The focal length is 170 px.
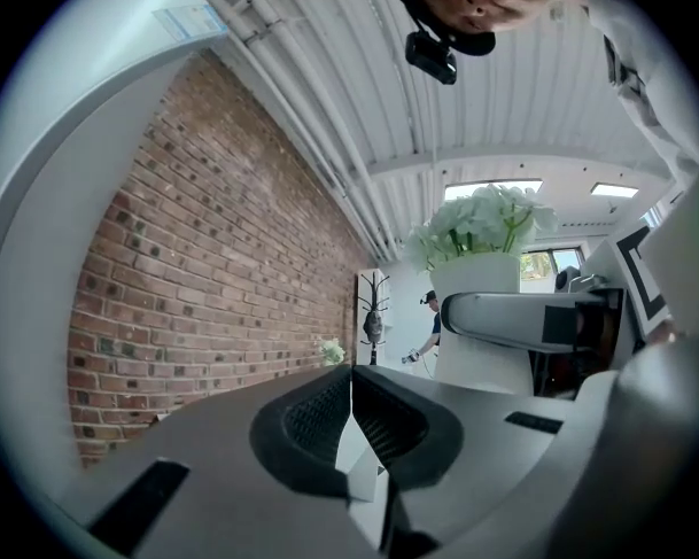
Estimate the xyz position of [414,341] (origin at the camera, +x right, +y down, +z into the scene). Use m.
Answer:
(1.077, 1.023, 2.664)

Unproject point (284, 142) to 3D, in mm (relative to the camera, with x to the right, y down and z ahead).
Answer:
(-495, -1037, 1068)

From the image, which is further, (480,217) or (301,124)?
(301,124)

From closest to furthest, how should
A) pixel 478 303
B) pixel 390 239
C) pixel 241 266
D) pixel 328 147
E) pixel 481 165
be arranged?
pixel 478 303, pixel 241 266, pixel 328 147, pixel 481 165, pixel 390 239

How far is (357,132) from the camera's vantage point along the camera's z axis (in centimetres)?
136.3

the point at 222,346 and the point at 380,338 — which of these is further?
the point at 380,338

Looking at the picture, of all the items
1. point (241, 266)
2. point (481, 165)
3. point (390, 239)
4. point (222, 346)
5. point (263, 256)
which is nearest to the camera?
point (222, 346)

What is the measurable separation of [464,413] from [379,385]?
0.042 metres

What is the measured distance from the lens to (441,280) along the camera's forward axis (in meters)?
0.121

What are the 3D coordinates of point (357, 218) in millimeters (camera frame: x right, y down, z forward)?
(100, -762, 2094)

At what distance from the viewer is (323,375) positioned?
0.091m

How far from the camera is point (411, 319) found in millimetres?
2786

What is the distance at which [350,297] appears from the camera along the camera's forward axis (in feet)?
6.572

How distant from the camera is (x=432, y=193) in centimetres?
206.9

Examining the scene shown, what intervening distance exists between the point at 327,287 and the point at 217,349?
1037 mm

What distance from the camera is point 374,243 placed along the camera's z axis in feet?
8.850

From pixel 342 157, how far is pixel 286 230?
43.58 inches

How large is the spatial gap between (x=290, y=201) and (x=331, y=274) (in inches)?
29.25

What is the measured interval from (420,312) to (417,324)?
0.660 feet

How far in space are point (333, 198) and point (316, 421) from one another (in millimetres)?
1996

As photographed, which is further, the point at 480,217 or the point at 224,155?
the point at 224,155

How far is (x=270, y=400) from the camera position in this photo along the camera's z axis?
62 mm

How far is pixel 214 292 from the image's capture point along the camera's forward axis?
62.7 centimetres
